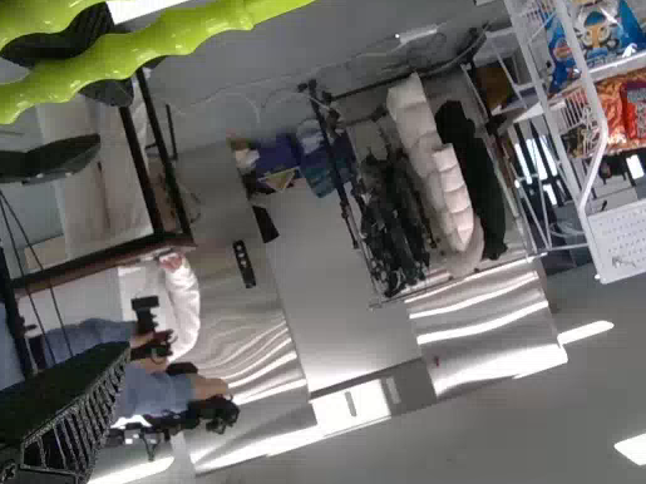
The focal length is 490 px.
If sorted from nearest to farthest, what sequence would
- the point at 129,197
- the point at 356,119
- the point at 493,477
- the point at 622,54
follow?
1. the point at 622,54
2. the point at 129,197
3. the point at 493,477
4. the point at 356,119

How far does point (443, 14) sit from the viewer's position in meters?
2.818

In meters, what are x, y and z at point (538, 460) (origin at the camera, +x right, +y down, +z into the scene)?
(1.312, 1.330, 3.014)

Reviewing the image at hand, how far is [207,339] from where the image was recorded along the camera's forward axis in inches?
148.45

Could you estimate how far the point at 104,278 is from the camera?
5.617 ft

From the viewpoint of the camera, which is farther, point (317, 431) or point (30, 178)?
point (317, 431)

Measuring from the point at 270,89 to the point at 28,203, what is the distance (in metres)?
2.078

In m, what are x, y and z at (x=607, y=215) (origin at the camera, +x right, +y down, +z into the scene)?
(0.795, -0.076, 1.361)

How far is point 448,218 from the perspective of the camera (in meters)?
3.145

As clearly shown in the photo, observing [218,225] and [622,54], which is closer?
[622,54]

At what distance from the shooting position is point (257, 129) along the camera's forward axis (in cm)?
382.8

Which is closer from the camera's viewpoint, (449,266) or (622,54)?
(622,54)

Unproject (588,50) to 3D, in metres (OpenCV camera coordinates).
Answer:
(0.712, -0.512, 1.286)

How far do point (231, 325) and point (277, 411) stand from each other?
0.751 metres

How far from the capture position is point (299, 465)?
404.9cm

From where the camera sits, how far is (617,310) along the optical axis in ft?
18.011

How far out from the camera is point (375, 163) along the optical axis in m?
3.029

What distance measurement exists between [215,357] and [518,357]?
2273mm

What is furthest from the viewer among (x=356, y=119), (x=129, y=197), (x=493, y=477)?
(x=356, y=119)

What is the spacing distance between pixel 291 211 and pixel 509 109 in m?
2.347

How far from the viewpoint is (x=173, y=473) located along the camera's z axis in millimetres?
4783

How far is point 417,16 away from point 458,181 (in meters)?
0.994

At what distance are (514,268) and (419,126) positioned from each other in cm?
130.3
